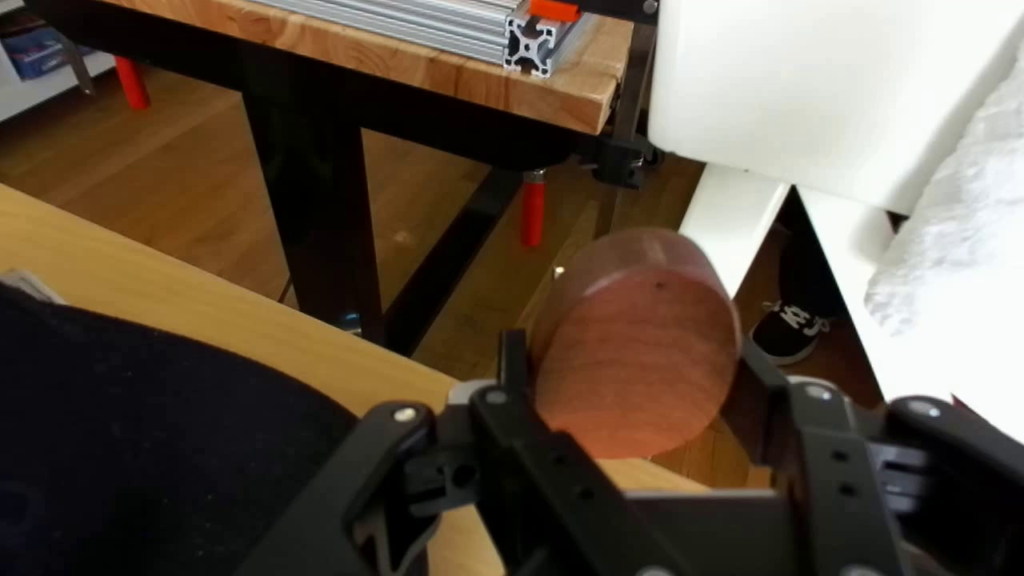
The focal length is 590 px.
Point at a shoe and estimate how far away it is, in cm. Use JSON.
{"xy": [789, 330], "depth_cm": 133.0}
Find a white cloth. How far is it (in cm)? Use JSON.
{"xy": [959, 232], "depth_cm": 17.9}
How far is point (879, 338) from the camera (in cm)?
24.8
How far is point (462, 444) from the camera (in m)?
0.116
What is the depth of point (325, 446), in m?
0.159
